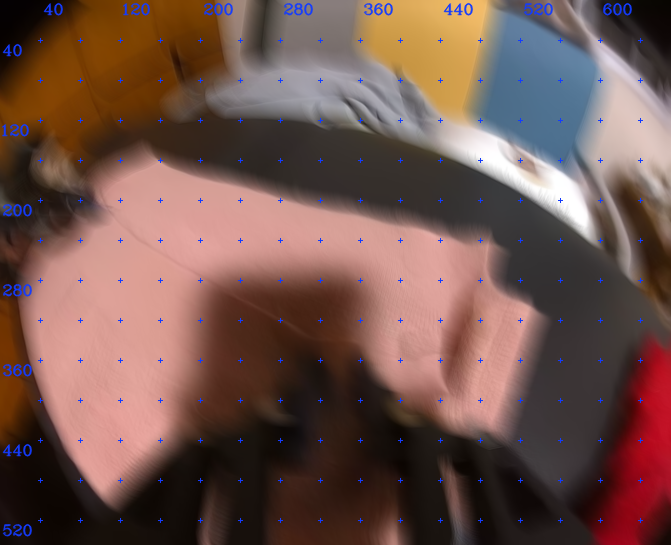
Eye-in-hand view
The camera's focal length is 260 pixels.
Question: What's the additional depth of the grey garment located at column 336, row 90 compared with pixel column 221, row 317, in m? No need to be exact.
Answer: 0.34

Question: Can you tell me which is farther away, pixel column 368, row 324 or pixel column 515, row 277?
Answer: pixel column 515, row 277

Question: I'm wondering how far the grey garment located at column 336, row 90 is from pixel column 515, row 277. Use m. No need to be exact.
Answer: 0.59

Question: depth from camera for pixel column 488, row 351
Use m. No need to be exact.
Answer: 0.13

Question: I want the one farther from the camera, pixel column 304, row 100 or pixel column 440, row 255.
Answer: pixel column 304, row 100

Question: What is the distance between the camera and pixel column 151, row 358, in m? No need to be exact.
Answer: 0.13

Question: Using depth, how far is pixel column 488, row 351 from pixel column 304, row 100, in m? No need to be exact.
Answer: 0.65

